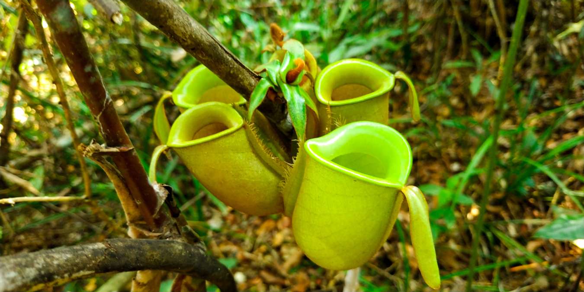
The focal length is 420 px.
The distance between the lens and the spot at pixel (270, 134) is 0.25 m.
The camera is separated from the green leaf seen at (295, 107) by 0.20 m.
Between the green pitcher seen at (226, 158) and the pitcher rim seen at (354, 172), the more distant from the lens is the green pitcher.
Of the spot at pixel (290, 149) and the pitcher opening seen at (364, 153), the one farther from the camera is the spot at pixel (290, 149).
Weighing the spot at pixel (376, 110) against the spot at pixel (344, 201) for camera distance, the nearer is the spot at pixel (344, 201).
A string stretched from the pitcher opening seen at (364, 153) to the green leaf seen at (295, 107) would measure 0.04 m.
